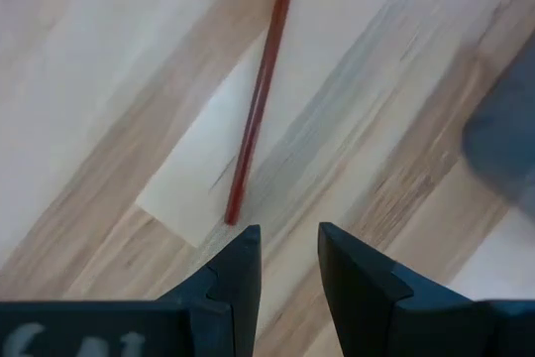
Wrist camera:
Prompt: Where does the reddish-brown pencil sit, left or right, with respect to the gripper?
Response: Left.

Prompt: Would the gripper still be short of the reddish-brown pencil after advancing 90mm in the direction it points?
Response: No.

